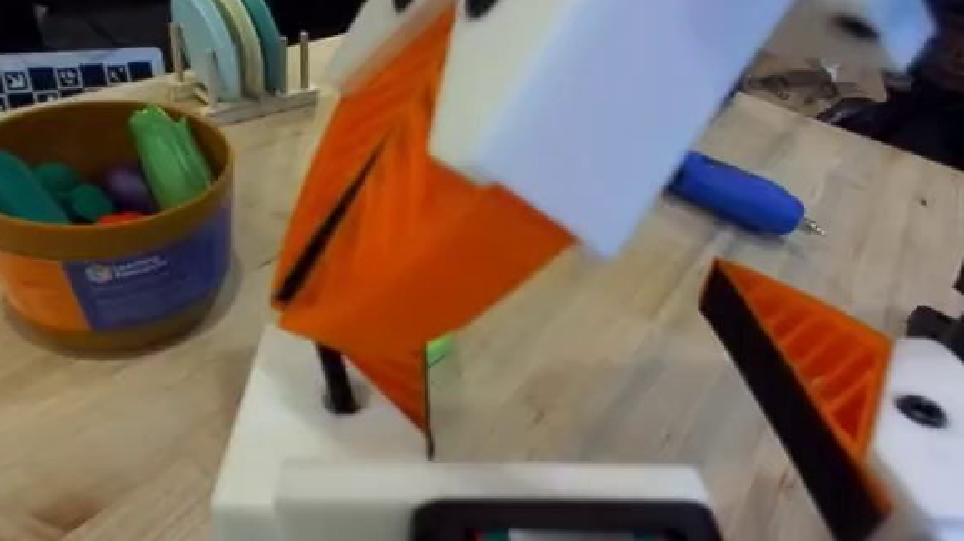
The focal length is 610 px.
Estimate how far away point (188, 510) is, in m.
0.282
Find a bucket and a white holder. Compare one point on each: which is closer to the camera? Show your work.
Bucket: at (110, 285), depth ~ 30.5 cm
White holder: at (258, 107), depth ~ 59.6 cm
Compare the depths: 30.5 < 59.6
Closer: bucket
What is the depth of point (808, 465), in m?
0.100
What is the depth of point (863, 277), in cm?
52.6
